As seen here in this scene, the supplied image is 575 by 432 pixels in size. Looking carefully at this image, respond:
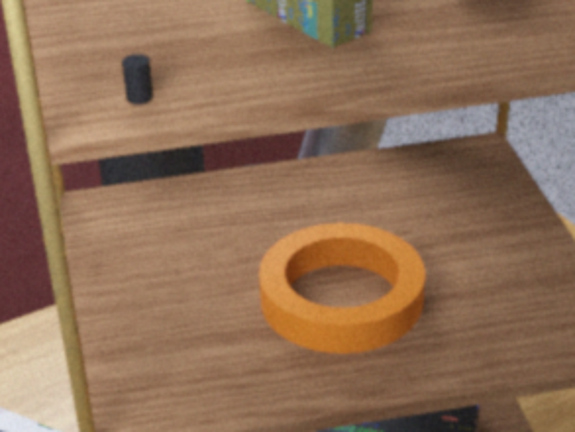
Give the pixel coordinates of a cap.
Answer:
(138, 79)

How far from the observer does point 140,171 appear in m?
1.000

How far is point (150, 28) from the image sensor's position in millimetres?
707

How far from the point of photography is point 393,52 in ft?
2.217

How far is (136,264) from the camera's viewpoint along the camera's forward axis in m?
0.882

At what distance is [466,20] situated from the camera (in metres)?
0.703
